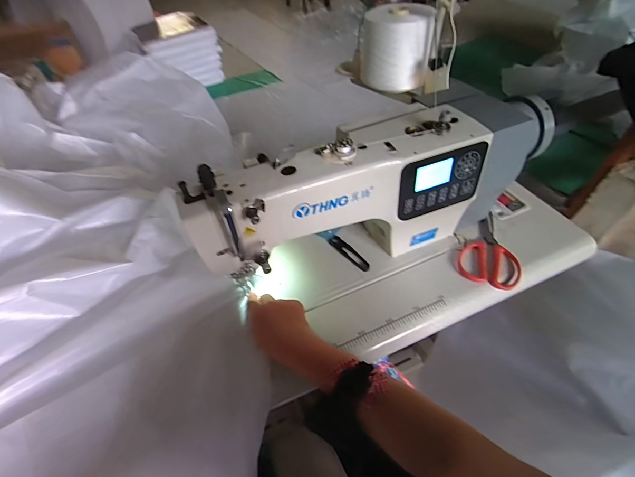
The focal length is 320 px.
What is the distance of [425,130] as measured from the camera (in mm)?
486

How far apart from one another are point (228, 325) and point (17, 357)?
10.61 inches

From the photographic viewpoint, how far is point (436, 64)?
75.3cm

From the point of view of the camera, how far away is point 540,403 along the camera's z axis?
0.72 m

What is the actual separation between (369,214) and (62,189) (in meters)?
0.64

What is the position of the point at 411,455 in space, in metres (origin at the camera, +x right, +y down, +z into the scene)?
(0.106, 0.246, 0.366)

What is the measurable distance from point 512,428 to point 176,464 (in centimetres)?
74.9

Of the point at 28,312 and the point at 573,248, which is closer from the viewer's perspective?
the point at 28,312

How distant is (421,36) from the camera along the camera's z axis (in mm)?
743

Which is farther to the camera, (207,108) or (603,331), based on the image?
(207,108)

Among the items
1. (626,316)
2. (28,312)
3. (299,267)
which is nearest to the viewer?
(28,312)

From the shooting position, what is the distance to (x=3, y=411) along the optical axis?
0.37 m

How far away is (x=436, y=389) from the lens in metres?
0.93

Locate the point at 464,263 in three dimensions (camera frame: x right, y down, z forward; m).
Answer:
(0.270, 0.046, 0.595)

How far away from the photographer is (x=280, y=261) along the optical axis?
64.9cm

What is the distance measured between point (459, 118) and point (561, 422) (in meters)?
0.67

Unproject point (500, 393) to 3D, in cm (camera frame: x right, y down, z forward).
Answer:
(44.3, 37.7, 79.0)

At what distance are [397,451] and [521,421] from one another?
1.840ft

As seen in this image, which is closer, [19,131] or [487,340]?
[487,340]

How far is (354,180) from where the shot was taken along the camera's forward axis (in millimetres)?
451

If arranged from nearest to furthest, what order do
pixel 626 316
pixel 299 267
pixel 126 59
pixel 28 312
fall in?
pixel 28 312 → pixel 299 267 → pixel 626 316 → pixel 126 59

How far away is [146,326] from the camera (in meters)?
0.49

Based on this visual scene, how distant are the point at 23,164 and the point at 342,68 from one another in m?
1.05
